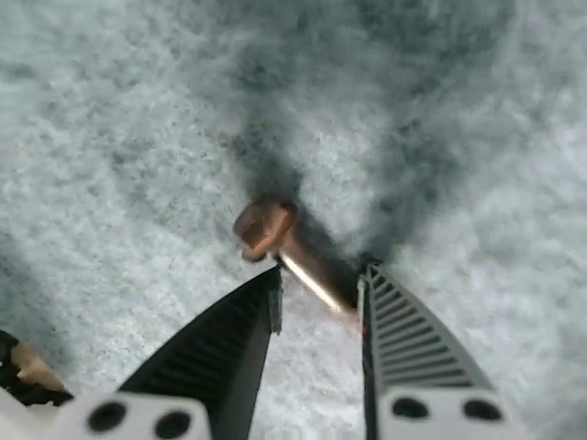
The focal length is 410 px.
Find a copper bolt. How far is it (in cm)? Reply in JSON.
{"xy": [266, 228], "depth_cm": 11.3}
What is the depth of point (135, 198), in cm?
12.4
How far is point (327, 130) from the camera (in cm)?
10.4
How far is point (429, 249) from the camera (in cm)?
11.7
